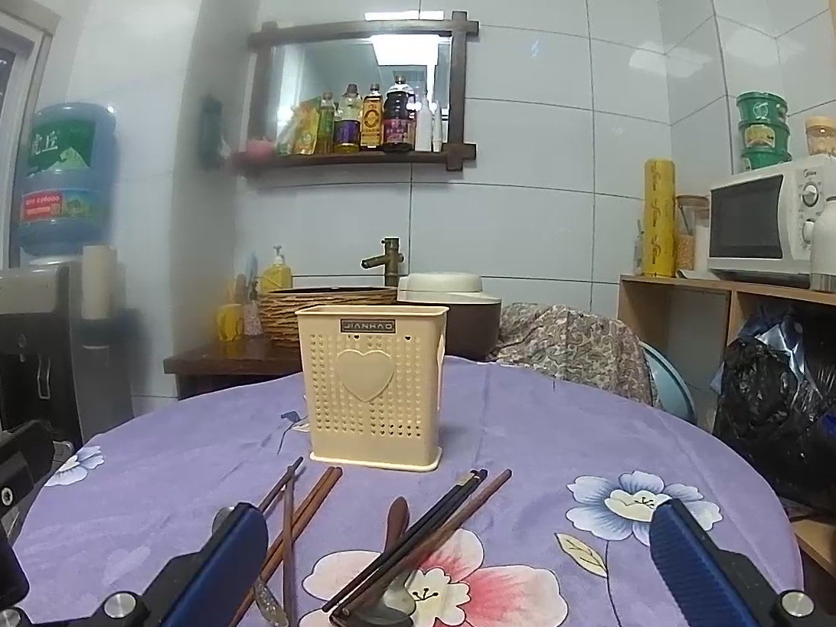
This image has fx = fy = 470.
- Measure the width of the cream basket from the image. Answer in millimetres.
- Roughly 133 millimetres
